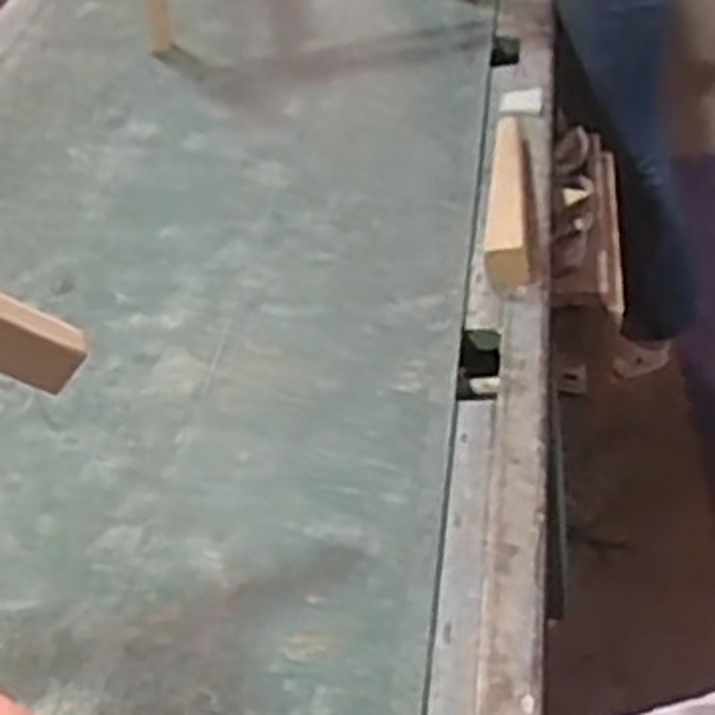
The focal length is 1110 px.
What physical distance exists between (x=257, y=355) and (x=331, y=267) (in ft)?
0.553

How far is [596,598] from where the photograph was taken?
1695mm

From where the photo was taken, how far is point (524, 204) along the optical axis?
50.81 inches

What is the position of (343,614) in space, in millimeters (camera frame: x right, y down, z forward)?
(-11, 202, 858)

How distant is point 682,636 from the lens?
1.644 metres

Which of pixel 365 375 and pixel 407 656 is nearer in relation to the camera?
pixel 407 656

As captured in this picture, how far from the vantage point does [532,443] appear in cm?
100.0

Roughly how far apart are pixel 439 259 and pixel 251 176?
1.180ft

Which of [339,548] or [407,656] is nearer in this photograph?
[407,656]

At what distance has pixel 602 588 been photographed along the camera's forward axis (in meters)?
1.709

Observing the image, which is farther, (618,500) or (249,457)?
(618,500)

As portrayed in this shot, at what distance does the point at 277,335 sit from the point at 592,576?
0.812 meters

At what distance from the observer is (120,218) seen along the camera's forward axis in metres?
1.442

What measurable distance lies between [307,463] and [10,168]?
80.8 centimetres

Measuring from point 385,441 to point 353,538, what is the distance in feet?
0.422

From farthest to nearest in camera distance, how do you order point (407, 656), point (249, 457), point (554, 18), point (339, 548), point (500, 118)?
1. point (554, 18)
2. point (500, 118)
3. point (249, 457)
4. point (339, 548)
5. point (407, 656)

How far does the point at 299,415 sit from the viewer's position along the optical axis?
1.074 meters

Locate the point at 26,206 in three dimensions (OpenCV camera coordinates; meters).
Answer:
(-0.424, -0.189, 1.513)

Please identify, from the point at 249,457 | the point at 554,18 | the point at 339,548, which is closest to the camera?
the point at 339,548

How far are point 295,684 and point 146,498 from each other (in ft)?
0.875

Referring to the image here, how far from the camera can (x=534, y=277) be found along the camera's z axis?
3.936ft

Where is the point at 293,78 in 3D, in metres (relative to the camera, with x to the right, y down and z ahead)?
(-0.091, -0.405, 1.730)

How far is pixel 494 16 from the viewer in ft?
5.903
